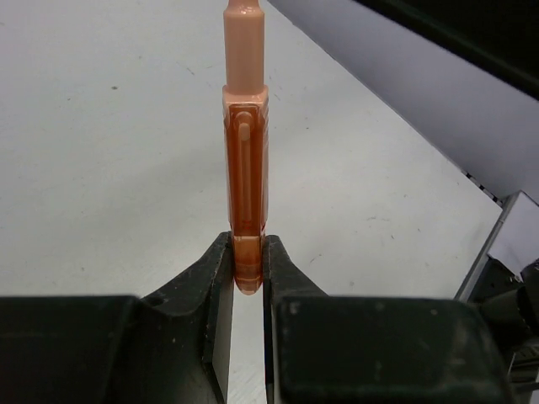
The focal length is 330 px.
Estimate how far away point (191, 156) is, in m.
0.40
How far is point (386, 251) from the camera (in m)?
0.42
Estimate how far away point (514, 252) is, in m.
0.49
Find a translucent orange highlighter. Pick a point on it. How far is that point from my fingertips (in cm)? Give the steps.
Where the fingertips would meet: pixel (251, 242), depth ~ 14.9 cm
Translucent orange highlighter: pixel (244, 92), depth ~ 9.2 cm
Forward = object depth - fingertip depth = 9.2 - 14.9 = -5.7 cm
Right of the fingertips ~ 0.0 cm
Down from the fingertips ~ -4.8 cm
Straight-line distance = sqrt(forward**2 + right**2 + down**2) = sqrt((-5.7)**2 + 0.0**2 + (-4.8)**2) = 7.5 cm
